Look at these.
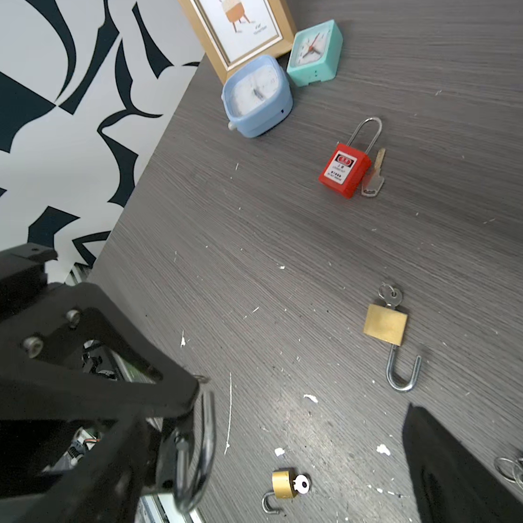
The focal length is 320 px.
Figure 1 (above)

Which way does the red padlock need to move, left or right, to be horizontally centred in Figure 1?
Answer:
left
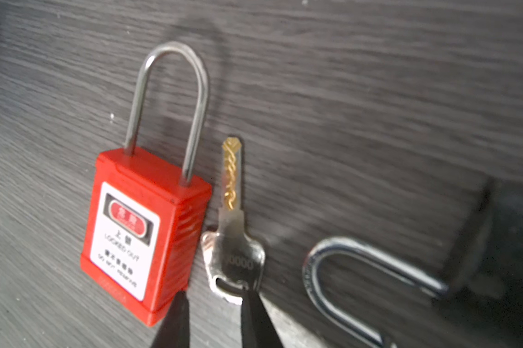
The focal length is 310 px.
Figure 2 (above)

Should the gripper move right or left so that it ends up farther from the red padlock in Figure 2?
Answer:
right
